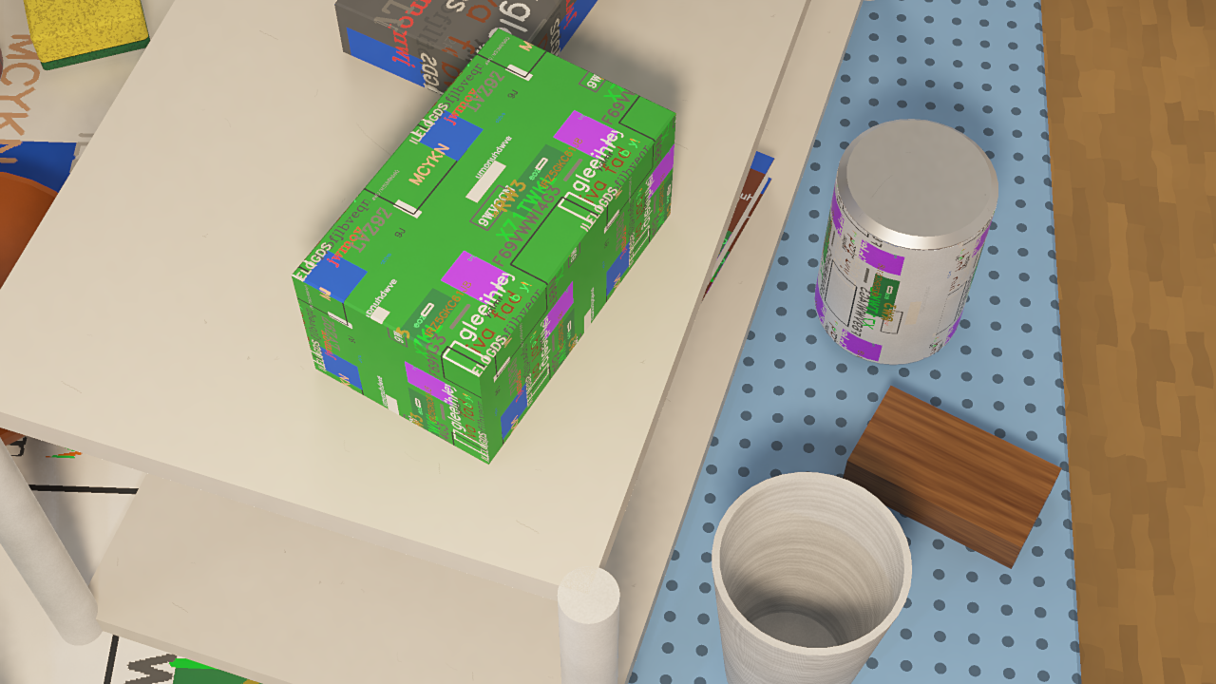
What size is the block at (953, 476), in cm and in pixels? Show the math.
Actual size ≈ 8.8 cm
Edges: (864, 432), (1036, 518)
Size in pixels = √((1036 − 864)² + (518 − 432)²) = 192 px
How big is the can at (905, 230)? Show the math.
Actual size ≈ 12.5 cm
Edges: (873, 362), (933, 122)
Size in pixels = √((933 − 873)² + (362 − 122)²) = 247 px
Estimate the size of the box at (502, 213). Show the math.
Actual size ≈ 14.0 cm
Edges: (369, 398), (601, 78)
Size in pixels = √((601 − 369)² + (398 − 78)²) = 395 px
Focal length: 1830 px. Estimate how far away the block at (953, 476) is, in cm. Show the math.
Distance = focal length × actual size ÷ size in pixels = 1830 × 8.8 ÷ 192 = 83.9 cm
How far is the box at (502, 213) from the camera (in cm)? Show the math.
Distance = focal length × actual size ÷ size in pixels = 1830 × 14.0 ÷ 395 = 64.9 cm
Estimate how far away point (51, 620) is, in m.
0.812
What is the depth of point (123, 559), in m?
0.839
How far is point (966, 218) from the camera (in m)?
0.824
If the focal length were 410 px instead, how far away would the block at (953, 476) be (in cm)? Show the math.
Distance = focal length × actual size ÷ size in pixels = 410 × 8.8 ÷ 192 = 18.8 cm
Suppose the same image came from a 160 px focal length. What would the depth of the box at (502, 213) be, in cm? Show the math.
Distance = focal length × actual size ÷ size in pixels = 160 × 14.0 ÷ 395 = 5.7 cm
